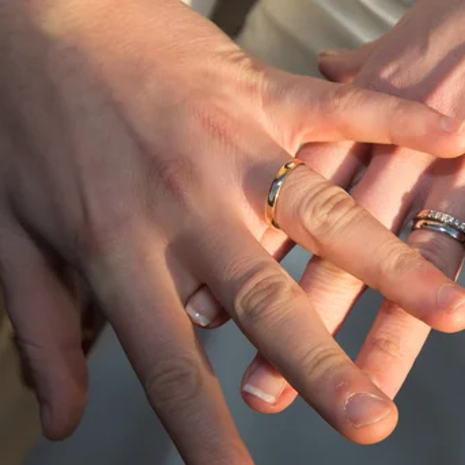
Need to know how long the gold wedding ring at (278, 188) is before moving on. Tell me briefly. Around 2.1 cm, longest side.
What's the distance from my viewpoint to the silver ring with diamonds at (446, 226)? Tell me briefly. The depth is 36.6 cm.
